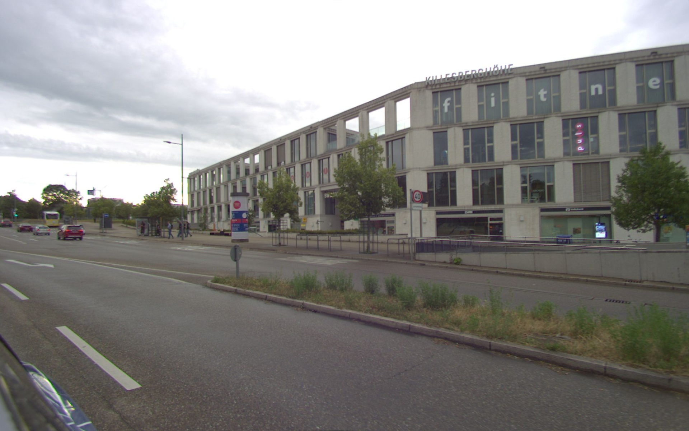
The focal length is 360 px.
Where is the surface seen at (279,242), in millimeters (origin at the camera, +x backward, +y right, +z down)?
(-30273, -5093, 2293)

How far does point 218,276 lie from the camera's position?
36.5ft

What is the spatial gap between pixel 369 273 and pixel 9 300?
30.8 ft

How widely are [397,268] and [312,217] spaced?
117 ft

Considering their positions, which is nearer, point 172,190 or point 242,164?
point 172,190

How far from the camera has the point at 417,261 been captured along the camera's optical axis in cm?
1597

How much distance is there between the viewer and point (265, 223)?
59.2 meters

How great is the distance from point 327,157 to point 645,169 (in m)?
32.9

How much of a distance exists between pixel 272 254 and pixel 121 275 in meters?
11.2

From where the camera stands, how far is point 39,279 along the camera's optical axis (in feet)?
32.3

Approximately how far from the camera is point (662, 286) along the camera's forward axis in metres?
10.2

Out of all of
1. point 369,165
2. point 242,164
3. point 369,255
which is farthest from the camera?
point 242,164

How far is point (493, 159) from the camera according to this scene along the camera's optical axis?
33894 millimetres

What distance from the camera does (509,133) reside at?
33.3 m

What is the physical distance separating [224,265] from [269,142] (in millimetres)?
47225

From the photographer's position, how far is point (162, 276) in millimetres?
10586

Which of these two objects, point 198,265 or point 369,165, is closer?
point 198,265

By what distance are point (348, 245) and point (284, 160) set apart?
105 feet

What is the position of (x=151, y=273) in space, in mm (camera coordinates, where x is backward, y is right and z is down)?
(-11574, -6056, 1843)

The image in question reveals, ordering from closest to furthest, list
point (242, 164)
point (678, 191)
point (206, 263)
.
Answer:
point (206, 263) → point (678, 191) → point (242, 164)

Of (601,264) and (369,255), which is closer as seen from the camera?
(601,264)

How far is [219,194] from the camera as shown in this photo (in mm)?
76186

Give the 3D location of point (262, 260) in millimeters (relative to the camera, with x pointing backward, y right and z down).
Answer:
(-17375, -3708, 2170)
